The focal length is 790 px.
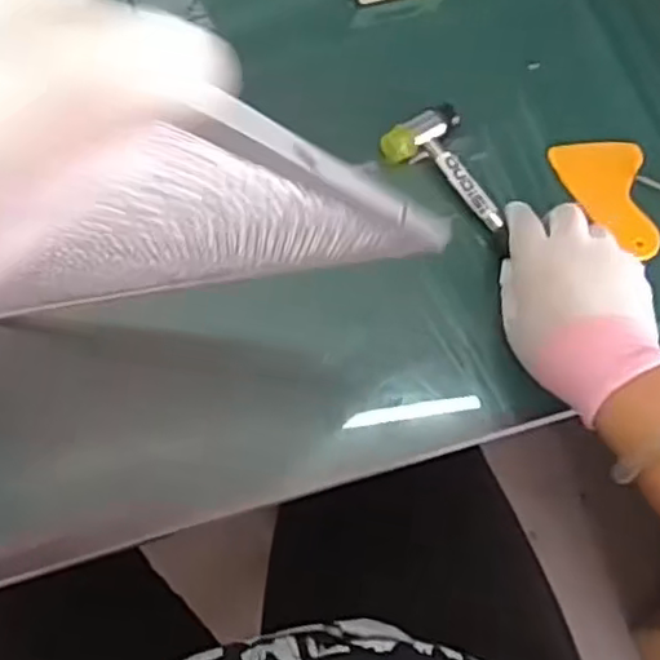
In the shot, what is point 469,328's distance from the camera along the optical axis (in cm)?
73.5

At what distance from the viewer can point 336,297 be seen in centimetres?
76.4

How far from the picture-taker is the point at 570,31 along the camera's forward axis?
888 millimetres

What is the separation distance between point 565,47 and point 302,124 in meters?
0.428

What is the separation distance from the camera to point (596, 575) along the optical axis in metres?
1.254

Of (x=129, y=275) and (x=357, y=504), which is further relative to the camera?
(x=357, y=504)

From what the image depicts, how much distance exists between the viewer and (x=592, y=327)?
0.508m

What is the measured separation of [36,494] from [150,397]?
0.134m

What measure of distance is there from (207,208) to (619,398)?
27.0 cm

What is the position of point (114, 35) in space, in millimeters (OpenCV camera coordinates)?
(-42, -57, 145)

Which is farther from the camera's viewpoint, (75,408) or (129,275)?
(75,408)

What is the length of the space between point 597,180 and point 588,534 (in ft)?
2.561

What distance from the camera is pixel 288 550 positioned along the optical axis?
74.5cm

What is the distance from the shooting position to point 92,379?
28.60 inches

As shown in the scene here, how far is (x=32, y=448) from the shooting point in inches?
27.78

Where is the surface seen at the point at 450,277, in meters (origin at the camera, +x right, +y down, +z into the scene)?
(0.105, -0.051, 0.725)

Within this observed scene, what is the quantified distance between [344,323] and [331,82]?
0.556 meters

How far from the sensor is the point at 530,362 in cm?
54.4

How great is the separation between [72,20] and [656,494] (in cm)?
44.0

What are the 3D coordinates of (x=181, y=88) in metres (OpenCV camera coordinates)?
(-0.033, -0.054, 0.168)
